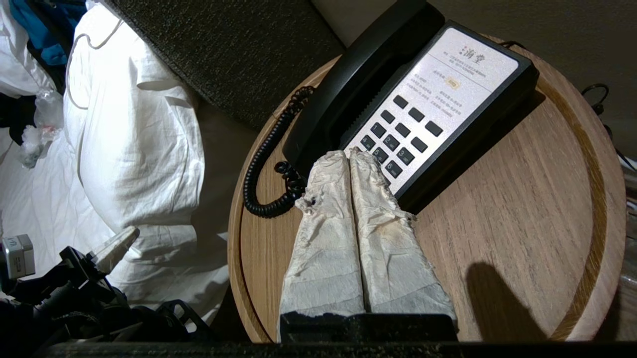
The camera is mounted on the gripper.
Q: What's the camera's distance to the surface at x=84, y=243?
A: It's roughly 69.5 cm from the lens.
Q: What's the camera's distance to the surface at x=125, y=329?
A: It's roughly 48.7 cm from the lens.
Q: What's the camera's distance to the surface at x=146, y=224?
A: It's roughly 59.0 cm from the lens.
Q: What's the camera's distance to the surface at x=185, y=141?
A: It's roughly 56.5 cm from the lens.
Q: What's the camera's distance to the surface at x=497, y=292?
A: It's roughly 24.6 cm from the lens.
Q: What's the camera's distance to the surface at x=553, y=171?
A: It's roughly 24.7 cm from the lens.
